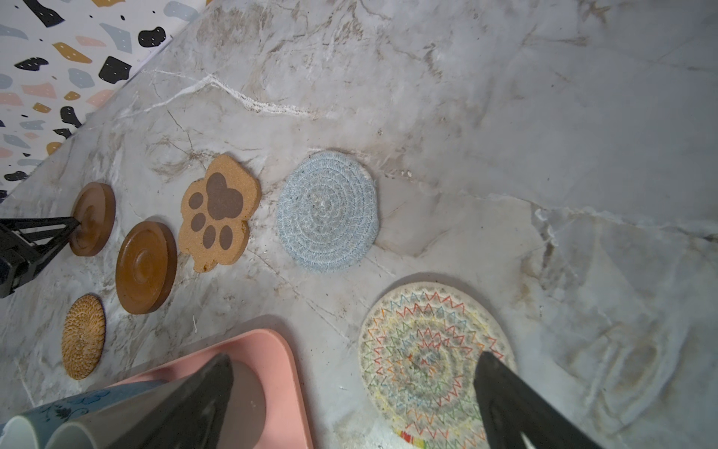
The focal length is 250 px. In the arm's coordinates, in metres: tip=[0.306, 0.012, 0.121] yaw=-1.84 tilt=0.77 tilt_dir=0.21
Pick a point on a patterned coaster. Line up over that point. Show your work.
Patterned coaster: pixel (427, 361)
Spot straight below the gripper: (411, 323)
Error right in the picture ≈ 0.010 m
Error up in the picture ≈ -0.023 m
Picture right, in the arm's axes = (cos(yaw), sin(yaw)) = (cos(-1.84), sin(-1.84)) = (-0.266, -0.964)
Picture up, in the arm's axes = (-sin(yaw), cos(yaw)) = (0.964, -0.266)
Move = error right · picture right + error up · picture up = 0.010 · (-0.266, -0.964) + (-0.023) · (0.964, -0.266) = (-0.025, -0.004) m
New position = tip + move = (0.306, 0.012) + (-0.025, -0.004) = (0.281, 0.008) m
Distance to move = √((-0.025)² + (-0.004)²) = 0.025 m
Lined up already (within 0.02 m)? 0.025 ≥ 0.02, so no
